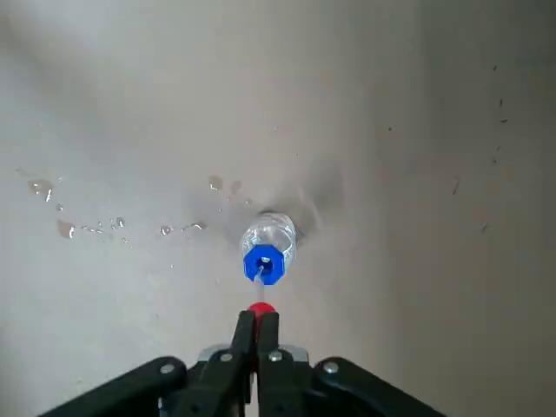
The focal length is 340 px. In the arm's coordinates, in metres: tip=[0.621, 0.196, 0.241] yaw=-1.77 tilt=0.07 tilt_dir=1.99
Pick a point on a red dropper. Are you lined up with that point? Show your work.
Red dropper: pixel (259, 307)
Where the gripper would land: (279, 246)
Error right in the picture: about 0.000 m
Error up in the picture: about 0.011 m (measured parallel to the ground, though from here the point appears below the landing spot)
Picture right, in the arm's axes = (cos(yaw), sin(yaw)) = (cos(-1.77), sin(-1.77)) = (-0.198, -0.980)
Picture up, in the arm's axes = (-sin(yaw), cos(yaw)) = (0.980, -0.198)
Move = error right * picture right + error up * picture up = 0.000 * (-0.198, -0.980) + 0.011 * (0.980, -0.198) = (0.011, -0.002) m
Target = tip + move = (0.621, 0.196) + (0.011, -0.002) = (0.632, 0.194) m
Distance to move = sqrt(0.011^2 + (-0.002)^2) = 0.011 m
Lined up (within 0.02 m)? 0.011 < 0.02, so yes
